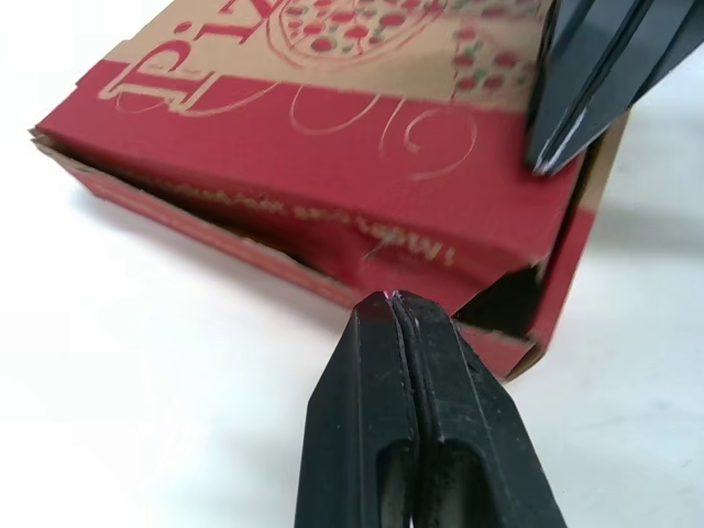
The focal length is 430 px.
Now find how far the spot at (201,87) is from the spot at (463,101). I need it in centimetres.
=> 8.9 centimeters
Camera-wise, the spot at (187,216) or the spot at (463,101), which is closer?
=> The spot at (463,101)
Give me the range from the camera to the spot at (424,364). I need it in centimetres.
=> 6.5 centimeters
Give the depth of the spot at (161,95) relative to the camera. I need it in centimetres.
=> 14.9 centimeters
